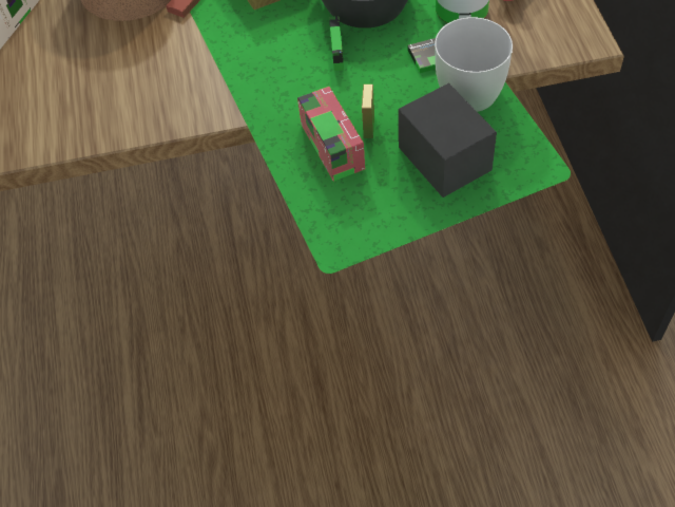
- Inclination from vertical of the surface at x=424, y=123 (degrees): 90
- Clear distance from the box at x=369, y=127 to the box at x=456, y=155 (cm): 3.1
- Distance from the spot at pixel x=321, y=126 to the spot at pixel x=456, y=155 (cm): 15.2
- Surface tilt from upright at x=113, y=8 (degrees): 3
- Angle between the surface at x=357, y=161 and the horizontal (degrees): 90
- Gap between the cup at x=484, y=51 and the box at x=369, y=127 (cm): 7.4
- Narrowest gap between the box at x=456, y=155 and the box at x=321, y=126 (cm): 4.6
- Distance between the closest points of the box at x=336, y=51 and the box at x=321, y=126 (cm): 6.7
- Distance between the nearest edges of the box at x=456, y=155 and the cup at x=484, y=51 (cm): 1.2
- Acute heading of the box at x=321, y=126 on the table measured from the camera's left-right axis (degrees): 66
